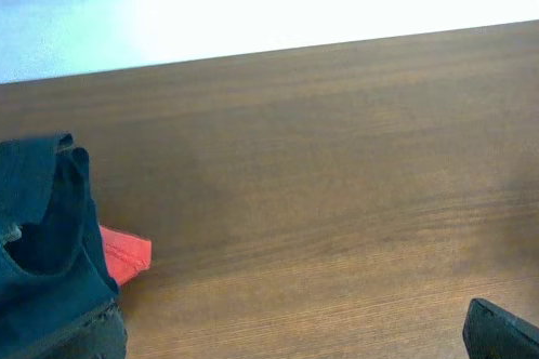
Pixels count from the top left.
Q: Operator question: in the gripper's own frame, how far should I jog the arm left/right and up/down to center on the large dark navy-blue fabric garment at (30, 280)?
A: To center the large dark navy-blue fabric garment at (30, 280) on the tool axis, the gripper moves 15.7 cm left and 6.3 cm down.
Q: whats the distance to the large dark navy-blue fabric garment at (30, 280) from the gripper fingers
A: Measured from the fingertips, the large dark navy-blue fabric garment at (30, 280) is 19.2 cm away.
